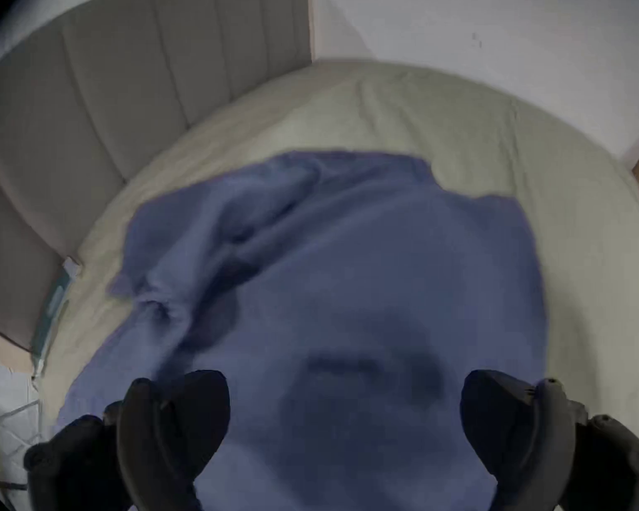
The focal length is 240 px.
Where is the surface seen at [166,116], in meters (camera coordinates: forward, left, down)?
(0.329, 0.283, -0.252)

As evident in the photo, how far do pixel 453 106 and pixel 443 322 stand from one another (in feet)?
1.453

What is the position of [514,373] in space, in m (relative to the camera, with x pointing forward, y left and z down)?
(0.107, -0.127, 0.078)

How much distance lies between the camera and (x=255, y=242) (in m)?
0.169

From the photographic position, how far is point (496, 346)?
123 mm

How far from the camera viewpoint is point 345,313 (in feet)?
0.464

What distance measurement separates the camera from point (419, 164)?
9.13 inches

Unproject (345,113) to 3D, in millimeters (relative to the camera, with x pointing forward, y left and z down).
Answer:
(333, -35, -226)

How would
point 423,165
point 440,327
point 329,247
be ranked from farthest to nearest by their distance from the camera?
1. point 423,165
2. point 329,247
3. point 440,327

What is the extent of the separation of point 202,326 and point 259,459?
0.300 ft

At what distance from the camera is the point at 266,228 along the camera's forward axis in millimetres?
177

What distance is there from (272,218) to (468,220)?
0.171 metres

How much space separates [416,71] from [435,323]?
771mm

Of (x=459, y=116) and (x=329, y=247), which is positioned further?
(x=459, y=116)

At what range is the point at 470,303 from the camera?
144mm

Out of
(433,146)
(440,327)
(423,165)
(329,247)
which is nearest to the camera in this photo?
(440,327)

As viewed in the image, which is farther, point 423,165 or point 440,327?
point 423,165

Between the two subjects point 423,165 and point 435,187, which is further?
point 423,165

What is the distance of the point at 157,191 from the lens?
0.271 m

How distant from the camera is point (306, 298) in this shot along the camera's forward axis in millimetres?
149

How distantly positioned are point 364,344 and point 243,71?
0.630m

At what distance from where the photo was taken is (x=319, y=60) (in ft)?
2.228

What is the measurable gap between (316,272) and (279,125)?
279mm
